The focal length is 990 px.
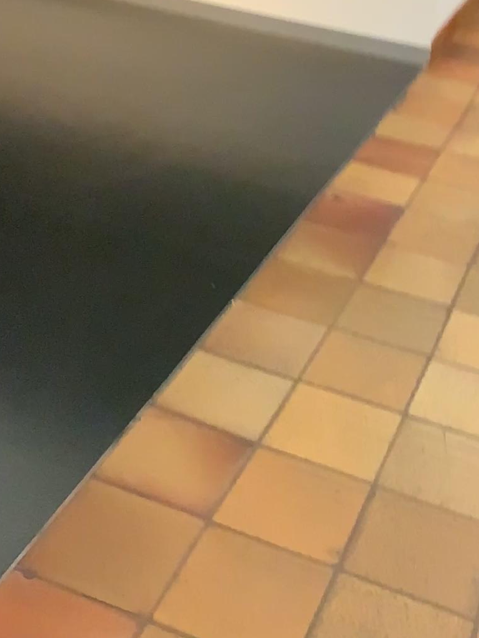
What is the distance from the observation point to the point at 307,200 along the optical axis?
2.97 metres

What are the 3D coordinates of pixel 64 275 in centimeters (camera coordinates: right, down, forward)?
(-44, -11, 251)

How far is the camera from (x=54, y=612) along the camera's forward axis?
1.64 meters

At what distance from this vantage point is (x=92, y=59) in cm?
387

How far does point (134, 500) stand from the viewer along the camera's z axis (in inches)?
73.7

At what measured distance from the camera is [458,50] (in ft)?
14.1

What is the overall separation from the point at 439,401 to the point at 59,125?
171cm

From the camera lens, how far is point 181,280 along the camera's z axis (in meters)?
2.54

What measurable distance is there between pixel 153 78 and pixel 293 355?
5.87ft

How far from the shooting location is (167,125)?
11.0 feet

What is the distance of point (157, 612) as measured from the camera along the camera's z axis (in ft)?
5.45

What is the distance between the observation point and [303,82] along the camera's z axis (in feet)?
12.4

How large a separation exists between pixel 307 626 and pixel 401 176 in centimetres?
182

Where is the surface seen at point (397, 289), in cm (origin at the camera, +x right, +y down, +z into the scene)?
(41, -8, 259)

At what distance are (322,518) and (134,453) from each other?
0.39m

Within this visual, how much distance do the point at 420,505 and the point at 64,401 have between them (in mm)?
760

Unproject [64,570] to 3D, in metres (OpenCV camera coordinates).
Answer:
(-0.30, 0.43, 1.71)
